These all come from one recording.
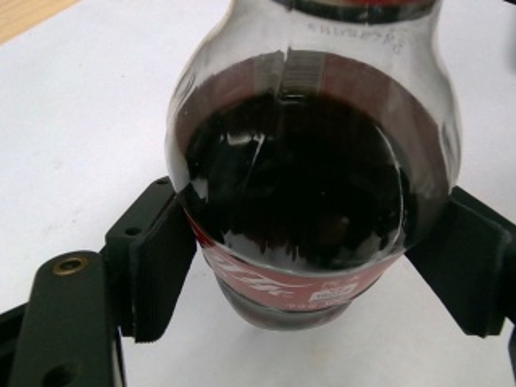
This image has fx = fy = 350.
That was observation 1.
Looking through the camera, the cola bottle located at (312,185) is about 68 mm away.
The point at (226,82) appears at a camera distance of 74 mm.
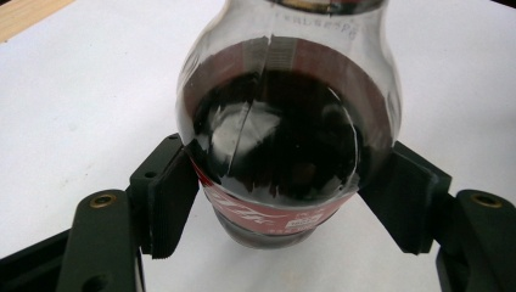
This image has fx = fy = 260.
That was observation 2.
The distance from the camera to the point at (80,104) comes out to 231 mm.
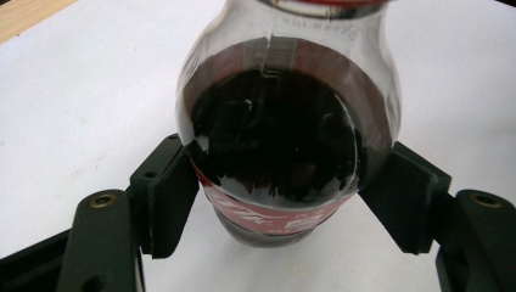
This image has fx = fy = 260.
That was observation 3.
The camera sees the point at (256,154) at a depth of 68 mm.
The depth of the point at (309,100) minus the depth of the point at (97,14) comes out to -223 mm.
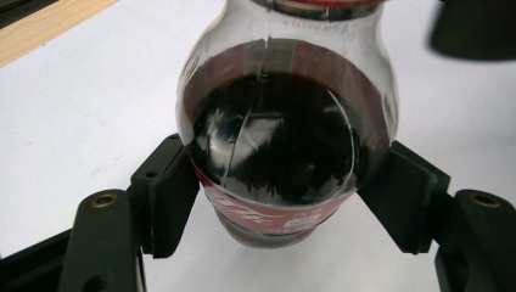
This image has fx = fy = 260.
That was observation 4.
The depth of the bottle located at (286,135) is 69 mm.
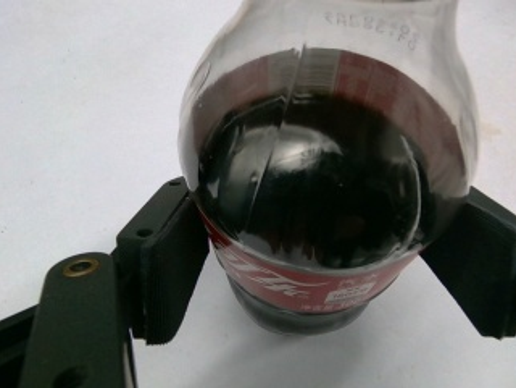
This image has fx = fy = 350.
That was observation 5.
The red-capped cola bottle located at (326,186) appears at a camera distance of 66 mm.
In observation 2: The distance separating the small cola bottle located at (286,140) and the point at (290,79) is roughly 15 mm.
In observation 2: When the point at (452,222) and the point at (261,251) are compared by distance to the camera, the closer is the point at (452,222).
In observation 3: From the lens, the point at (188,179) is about 92 mm away.
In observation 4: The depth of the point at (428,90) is 284 mm.
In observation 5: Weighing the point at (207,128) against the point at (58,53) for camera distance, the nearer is the point at (207,128).
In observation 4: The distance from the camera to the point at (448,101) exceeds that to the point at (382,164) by 187 mm.
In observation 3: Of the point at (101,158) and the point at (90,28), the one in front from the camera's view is the point at (101,158).
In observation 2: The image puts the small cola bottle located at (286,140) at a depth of 67 mm.
